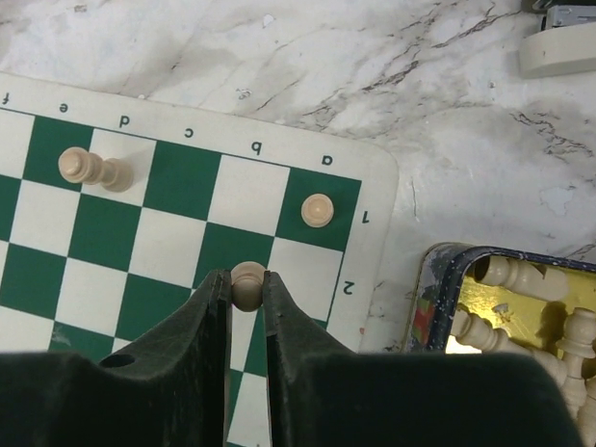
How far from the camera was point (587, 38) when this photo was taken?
19.2cm

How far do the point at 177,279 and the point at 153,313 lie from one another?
0.91 inches

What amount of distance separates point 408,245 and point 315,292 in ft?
0.175

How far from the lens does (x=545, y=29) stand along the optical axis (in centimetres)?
20.2

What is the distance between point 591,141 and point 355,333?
0.488ft

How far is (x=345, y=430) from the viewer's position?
3.0 cm

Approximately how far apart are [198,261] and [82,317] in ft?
0.245

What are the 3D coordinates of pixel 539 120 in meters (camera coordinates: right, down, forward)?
(0.118, -0.050, 0.216)

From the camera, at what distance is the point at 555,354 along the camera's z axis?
0.699 feet

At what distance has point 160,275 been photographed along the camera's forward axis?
0.221 meters

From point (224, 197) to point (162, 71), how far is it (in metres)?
0.077

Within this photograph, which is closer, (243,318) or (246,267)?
(246,267)

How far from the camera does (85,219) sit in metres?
0.223

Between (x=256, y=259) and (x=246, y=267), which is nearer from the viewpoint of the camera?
(x=246, y=267)

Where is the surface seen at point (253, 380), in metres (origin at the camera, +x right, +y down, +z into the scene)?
(-0.024, 0.083, 0.219)

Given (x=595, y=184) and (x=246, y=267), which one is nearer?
(x=246, y=267)

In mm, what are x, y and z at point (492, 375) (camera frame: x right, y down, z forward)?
(15, 12, 34)

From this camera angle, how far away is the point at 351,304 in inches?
8.55

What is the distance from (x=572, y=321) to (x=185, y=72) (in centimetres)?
22.4

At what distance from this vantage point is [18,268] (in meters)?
0.224

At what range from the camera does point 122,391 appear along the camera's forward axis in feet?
0.135
